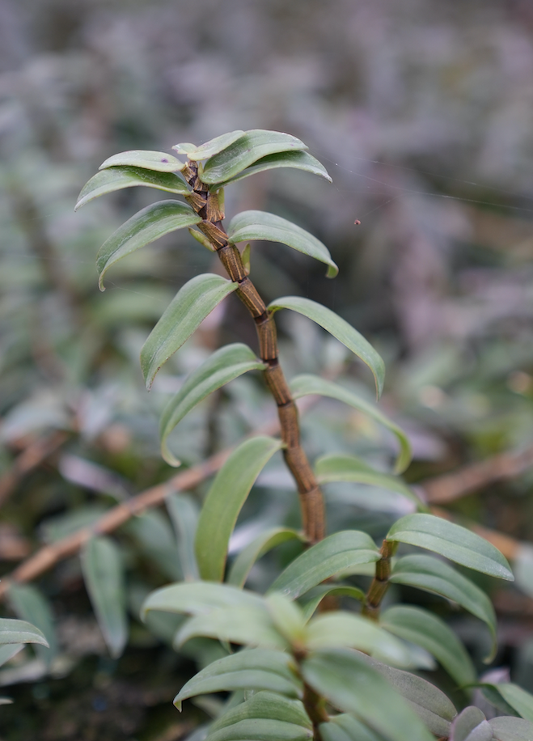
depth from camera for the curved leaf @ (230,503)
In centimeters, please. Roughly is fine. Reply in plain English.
The range from the camera to the curved leaf @ (230,503) is 28 cm.
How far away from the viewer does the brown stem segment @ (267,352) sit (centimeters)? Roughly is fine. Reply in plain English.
From the viewpoint of this photo, the brown stem segment @ (267,352) is 28 cm away.
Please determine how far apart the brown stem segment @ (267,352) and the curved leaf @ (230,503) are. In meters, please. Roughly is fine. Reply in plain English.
The straight-line distance between the brown stem segment @ (267,352) and the curved leaf @ (230,503) is 0.06 m.
